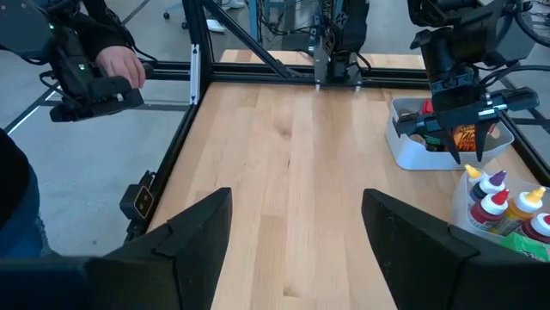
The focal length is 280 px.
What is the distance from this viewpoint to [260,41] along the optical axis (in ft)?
6.580

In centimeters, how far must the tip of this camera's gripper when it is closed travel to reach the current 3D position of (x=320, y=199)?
41.5

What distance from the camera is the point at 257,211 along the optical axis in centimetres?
49.6

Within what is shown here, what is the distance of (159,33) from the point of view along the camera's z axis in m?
2.881

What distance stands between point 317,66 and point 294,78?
76 mm

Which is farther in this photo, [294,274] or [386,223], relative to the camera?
[294,274]

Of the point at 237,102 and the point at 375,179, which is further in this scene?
the point at 237,102

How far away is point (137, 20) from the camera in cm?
311.6

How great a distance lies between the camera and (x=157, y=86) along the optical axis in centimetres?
227.1

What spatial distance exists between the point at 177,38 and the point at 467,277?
10.264ft

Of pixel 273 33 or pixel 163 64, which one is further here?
pixel 273 33

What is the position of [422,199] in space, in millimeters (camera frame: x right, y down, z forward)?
(273, 85, 509)

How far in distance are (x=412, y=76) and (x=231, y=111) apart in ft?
1.675

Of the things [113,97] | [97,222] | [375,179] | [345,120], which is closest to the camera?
[113,97]

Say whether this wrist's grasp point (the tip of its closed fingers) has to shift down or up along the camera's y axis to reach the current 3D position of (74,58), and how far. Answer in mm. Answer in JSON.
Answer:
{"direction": "up", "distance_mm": 143}

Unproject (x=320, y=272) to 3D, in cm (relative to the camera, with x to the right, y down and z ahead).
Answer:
(7.0, 18.0, 42.1)

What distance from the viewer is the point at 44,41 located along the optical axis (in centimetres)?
34.1

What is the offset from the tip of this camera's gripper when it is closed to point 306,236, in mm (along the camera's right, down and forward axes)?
(44, 119, 353)

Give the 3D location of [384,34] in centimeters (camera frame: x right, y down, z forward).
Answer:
(115.6, -123.1, 289.5)

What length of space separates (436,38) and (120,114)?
2122 millimetres

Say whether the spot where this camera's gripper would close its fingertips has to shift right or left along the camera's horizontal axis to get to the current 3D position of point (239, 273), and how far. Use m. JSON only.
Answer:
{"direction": "left", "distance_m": 0.063}

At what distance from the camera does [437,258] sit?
0.213ft

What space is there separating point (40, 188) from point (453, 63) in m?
2.010

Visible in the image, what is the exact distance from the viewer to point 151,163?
5.571 ft

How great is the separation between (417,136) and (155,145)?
1.646 meters

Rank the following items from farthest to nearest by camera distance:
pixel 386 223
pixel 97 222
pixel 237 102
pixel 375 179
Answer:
pixel 97 222, pixel 237 102, pixel 375 179, pixel 386 223

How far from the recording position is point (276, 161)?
1.892 feet
